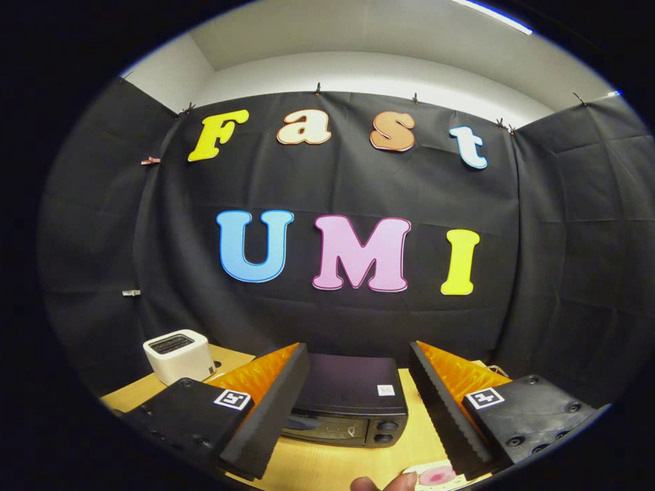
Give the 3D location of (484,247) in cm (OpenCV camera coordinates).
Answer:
(67.6, 0.5, 79.7)

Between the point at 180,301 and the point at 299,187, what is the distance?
2.678ft

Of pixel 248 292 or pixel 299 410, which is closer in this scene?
pixel 299 410

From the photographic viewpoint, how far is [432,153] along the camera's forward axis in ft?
2.762

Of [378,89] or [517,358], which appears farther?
[378,89]

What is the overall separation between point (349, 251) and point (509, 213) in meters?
0.806

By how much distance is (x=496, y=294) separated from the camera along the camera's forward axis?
2.560 ft

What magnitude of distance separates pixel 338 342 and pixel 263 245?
0.531 meters

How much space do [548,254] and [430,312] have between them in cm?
67.3

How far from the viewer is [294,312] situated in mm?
837

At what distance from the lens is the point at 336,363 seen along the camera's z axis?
0.454 metres

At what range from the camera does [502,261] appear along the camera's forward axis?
2.583 feet

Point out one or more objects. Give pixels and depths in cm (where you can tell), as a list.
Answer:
- dark toaster oven (348, 402): 29.4 cm
- white pop-up toaster (178, 354)
- pale plate (430, 469)
- light wooden bench (413, 436)
- small white sticker (386, 390): 32.5 cm

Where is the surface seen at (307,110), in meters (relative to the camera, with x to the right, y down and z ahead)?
(-0.122, -0.734, 0.880)

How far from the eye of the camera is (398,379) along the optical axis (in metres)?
0.363

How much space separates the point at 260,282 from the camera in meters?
0.854

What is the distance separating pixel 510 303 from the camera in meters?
0.777
